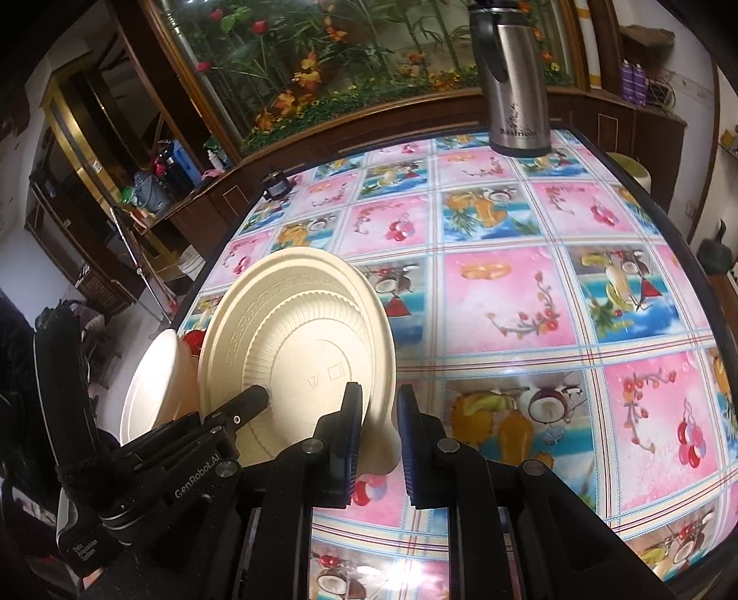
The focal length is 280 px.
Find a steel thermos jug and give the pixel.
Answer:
(517, 79)

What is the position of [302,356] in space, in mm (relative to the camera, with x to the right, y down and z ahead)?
(-50, 26, 187)

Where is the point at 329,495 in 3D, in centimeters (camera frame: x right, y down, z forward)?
(-1.3, 4.8, 6.6)

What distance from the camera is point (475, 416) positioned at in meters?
0.204

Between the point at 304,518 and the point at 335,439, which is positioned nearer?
the point at 304,518

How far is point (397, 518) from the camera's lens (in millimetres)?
171

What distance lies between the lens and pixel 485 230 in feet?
1.053

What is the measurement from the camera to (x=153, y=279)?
1725 millimetres

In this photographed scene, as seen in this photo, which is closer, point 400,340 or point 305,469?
point 305,469

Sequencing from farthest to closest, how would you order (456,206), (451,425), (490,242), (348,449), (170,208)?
(170,208)
(456,206)
(490,242)
(451,425)
(348,449)

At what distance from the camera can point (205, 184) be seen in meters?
1.249

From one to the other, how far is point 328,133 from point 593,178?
1.168m

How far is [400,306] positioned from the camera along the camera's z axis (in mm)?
293

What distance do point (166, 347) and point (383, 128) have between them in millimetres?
1245

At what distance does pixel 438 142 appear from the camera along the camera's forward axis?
0.521 metres

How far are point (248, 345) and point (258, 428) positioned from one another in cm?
5.9

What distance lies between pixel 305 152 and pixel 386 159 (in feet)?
2.969

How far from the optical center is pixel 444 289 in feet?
0.940
